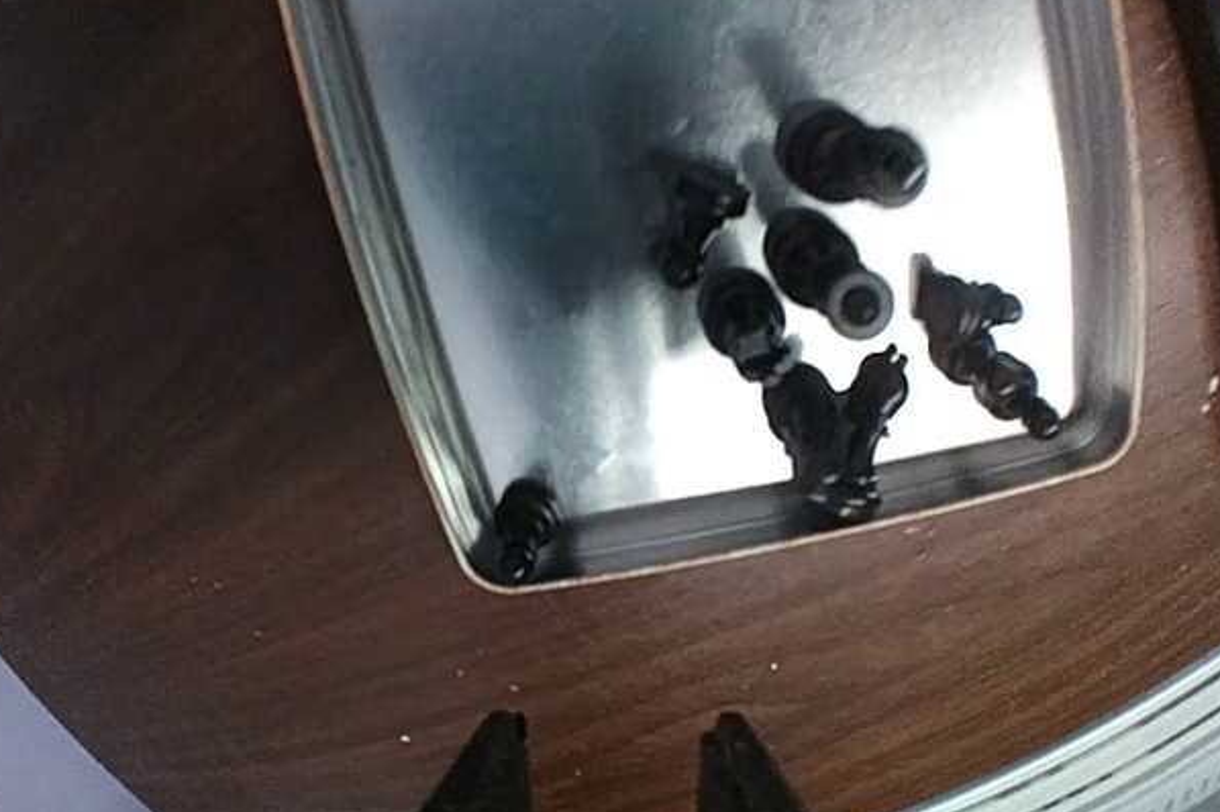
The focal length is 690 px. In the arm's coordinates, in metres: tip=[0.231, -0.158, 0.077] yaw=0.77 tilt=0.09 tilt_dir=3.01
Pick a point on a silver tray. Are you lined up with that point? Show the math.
Silver tray: pixel (504, 39)
Where the gripper would land: (633, 511)
Offset right in the picture ≈ -0.027 m
Offset up in the picture ≈ 0.104 m
Picture right, in the arm's axes = (cos(yaw), sin(yaw)) = (cos(0.77), sin(0.77)) = (0.718, 0.696)
Picture up, in the arm's axes = (-sin(yaw), cos(yaw)) = (-0.696, 0.718)
Move = offset right × picture right + offset up × picture up = -0.027 × (0.718, 0.696) + 0.104 × (-0.696, 0.718) = (-0.092, 0.056) m
Goal = tip + move = (0.231, -0.158) + (-0.092, 0.056) = (0.139, -0.102) m
Distance to move = √((-0.092)² + 0.056²) = 0.108 m
Lined up (within 0.02 m)? 0.108 ≥ 0.02, so no
